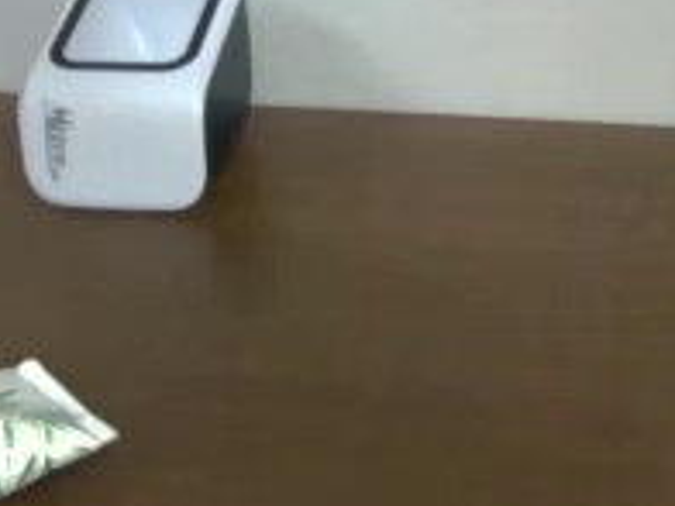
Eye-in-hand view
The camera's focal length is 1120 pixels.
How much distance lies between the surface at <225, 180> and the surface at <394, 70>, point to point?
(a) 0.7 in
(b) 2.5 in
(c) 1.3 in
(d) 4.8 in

(d)

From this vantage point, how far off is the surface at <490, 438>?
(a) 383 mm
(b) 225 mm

(a)

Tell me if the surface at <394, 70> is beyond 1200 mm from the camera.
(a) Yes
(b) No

(b)

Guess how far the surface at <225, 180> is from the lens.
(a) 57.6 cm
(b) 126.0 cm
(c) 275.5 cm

(a)

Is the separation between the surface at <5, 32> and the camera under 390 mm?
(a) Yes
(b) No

(b)

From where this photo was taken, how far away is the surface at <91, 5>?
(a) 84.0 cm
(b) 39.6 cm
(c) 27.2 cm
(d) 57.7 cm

(d)

